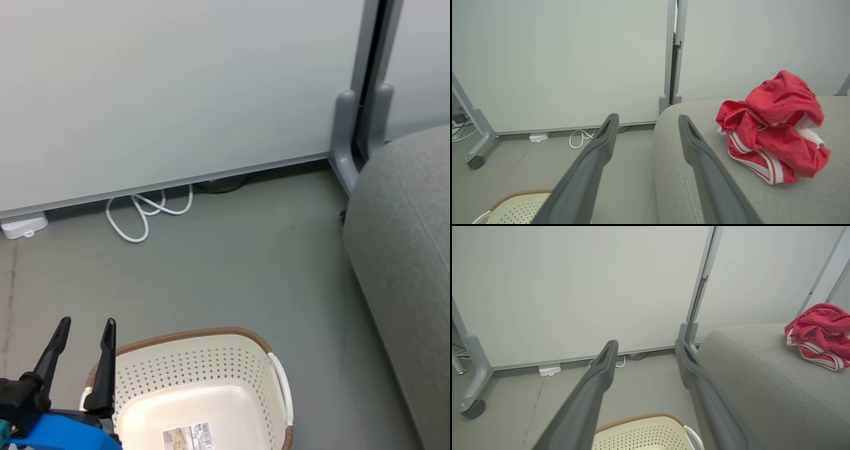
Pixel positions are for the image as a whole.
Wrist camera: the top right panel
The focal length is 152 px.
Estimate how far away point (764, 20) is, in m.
0.638
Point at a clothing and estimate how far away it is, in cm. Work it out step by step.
Pixel: (775, 139)
Opposite edges: (752, 90), (798, 173)
Apparent size = √((798 − 752)² + (173 − 90)²) = 95 px
Actual size ≈ 14.3 cm
Distance from the camera = focal length × actual size ÷ apparent size = 152 × 14.3 ÷ 95 = 22.9 cm
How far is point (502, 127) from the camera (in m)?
0.789
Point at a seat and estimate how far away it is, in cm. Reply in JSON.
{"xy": [675, 174], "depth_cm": 30.4}
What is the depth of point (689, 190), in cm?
26.0
